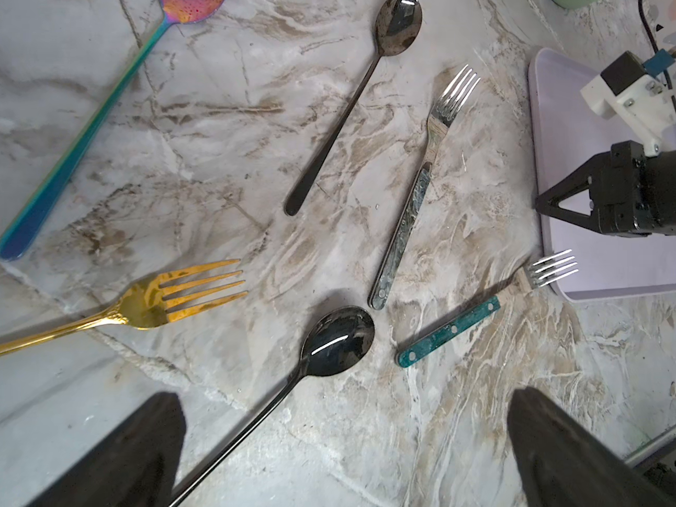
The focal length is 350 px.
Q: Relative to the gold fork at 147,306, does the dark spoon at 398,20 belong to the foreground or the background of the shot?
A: The background.
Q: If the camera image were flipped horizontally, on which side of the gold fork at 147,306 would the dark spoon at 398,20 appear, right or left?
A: Left.
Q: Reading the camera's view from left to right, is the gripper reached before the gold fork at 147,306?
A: No.
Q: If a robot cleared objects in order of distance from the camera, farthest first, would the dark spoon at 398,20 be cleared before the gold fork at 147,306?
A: Yes.
